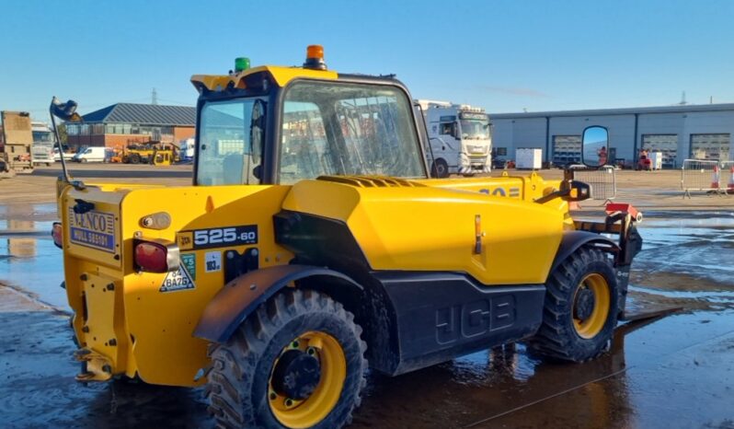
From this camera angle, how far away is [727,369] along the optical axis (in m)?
5.21

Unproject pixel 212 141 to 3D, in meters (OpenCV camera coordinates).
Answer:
(-1.11, -0.53, 4.82)

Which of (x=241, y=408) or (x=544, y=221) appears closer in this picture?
(x=241, y=408)

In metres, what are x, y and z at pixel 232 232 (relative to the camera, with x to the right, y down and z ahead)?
(-0.76, 0.10, 3.79)

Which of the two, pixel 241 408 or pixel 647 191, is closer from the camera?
pixel 241 408

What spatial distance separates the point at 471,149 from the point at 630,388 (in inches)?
1132

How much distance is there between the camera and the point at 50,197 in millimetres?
23016

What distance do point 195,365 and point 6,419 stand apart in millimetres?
1490

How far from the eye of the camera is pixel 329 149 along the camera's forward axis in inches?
177

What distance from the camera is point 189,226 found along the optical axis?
3.65 m

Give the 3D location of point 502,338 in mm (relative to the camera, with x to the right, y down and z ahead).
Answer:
(933, 851, 4605)

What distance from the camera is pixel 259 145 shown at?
13.8 feet

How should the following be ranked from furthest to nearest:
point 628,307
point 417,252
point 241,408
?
point 628,307
point 417,252
point 241,408

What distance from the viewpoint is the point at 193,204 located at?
12.0 ft

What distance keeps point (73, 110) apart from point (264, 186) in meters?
1.14

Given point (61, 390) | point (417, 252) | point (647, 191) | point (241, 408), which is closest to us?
point (241, 408)

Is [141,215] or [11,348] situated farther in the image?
[11,348]

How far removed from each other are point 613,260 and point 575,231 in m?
0.84

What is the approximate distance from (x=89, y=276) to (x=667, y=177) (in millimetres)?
38520

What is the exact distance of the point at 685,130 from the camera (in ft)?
183

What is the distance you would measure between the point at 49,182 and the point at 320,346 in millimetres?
30610

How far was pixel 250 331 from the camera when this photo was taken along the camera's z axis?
348 cm

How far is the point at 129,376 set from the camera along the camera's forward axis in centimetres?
366
